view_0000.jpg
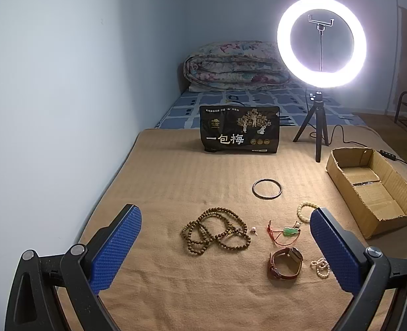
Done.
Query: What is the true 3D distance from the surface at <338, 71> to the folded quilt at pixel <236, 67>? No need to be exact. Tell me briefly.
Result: Approximately 34 inches.
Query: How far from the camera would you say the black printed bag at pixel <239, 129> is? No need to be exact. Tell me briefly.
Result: Roughly 23 inches.
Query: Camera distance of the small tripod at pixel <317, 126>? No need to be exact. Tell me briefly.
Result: The depth is 21 inches.
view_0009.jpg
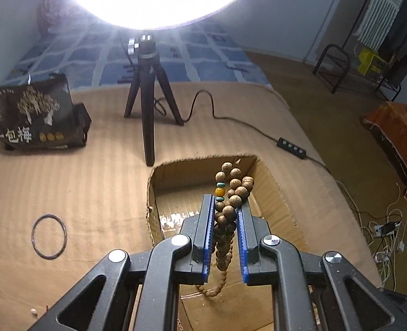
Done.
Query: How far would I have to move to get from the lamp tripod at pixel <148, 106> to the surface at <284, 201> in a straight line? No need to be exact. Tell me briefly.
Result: Estimated: 10 inches.
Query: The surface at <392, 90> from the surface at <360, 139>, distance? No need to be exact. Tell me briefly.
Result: About 75 inches.
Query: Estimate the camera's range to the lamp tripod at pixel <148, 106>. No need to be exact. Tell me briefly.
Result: About 11 inches.
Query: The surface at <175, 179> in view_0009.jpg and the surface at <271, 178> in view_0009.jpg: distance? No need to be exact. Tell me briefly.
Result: That's roughly 6 inches.
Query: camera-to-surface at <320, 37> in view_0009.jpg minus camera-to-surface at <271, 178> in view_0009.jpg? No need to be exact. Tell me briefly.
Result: About 47 inches further away.
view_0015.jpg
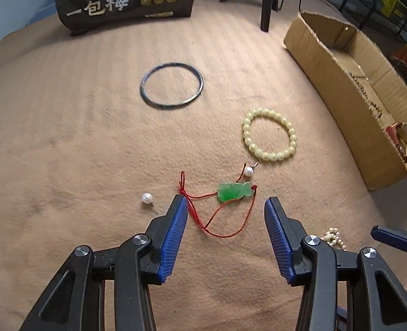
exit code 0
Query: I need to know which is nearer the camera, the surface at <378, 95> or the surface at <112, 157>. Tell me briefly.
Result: Pretty sure it's the surface at <112, 157>.
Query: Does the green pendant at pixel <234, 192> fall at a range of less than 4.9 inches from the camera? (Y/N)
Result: N
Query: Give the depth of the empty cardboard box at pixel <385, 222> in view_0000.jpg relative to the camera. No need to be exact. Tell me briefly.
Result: 10 inches, roughly.
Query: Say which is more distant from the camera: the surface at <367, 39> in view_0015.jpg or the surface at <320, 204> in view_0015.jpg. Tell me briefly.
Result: It's the surface at <367, 39> in view_0015.jpg.
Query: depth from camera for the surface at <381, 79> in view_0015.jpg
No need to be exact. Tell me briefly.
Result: Approximately 9 inches.
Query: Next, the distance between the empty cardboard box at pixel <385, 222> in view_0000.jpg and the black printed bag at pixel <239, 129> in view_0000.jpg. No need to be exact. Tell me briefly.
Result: Roughly 18 inches in a straight line.
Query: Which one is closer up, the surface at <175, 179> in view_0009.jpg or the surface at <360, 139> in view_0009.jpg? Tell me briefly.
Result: The surface at <175, 179> in view_0009.jpg is the nearer one.
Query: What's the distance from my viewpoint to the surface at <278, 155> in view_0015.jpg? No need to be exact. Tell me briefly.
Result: 7 inches from the camera.
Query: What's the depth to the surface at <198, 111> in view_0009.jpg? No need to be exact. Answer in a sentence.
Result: The camera is 17 inches from the surface at <198, 111> in view_0009.jpg.
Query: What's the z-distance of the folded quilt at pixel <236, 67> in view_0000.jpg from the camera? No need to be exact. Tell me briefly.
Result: 46 inches or so.
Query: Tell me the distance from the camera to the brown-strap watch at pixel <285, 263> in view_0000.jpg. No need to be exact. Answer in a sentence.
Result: The camera is 12 inches from the brown-strap watch at pixel <285, 263> in view_0000.jpg.
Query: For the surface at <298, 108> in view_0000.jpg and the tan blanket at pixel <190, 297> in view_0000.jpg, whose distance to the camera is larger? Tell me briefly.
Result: The more distant is the surface at <298, 108> in view_0000.jpg.
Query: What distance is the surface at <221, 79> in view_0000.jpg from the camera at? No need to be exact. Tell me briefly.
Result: It's about 48 inches away.
